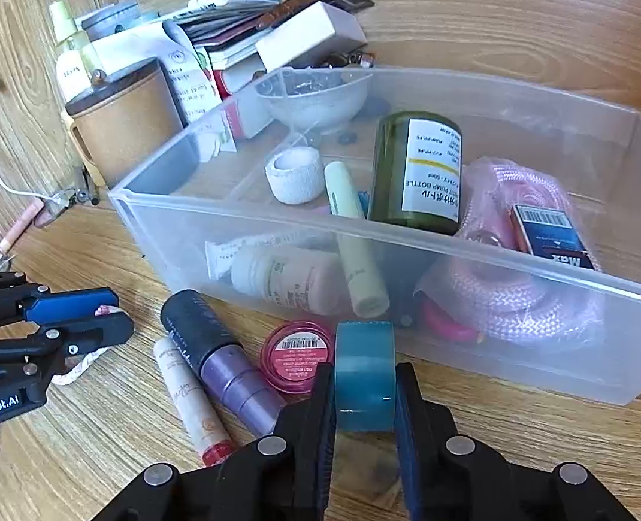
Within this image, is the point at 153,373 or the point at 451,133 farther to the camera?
the point at 153,373

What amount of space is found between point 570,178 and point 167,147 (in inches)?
9.83

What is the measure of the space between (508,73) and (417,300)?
266 millimetres

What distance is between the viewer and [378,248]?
111 millimetres

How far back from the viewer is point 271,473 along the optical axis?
69mm

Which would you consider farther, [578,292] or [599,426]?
[599,426]

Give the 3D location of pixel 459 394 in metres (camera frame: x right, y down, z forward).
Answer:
(0.058, 0.056, 0.139)

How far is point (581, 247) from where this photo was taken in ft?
0.404

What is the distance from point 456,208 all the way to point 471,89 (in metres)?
0.103

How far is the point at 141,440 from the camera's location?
0.150m

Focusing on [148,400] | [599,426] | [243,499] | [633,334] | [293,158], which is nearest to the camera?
[243,499]

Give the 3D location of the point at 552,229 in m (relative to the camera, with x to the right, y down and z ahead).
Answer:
(0.097, -0.015, 0.134)

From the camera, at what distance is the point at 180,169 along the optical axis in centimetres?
19.7

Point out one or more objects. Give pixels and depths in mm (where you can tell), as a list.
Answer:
- pink round tin (297, 353): 158 mm
- green bottle (418, 171): 145 mm
- teal tape roll (365, 375): 106 mm
- clear plastic bin (577, 366)

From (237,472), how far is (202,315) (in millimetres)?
110

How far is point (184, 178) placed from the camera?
0.201 metres

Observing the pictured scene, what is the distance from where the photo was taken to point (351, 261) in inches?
4.86

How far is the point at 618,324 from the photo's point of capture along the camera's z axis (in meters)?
0.085
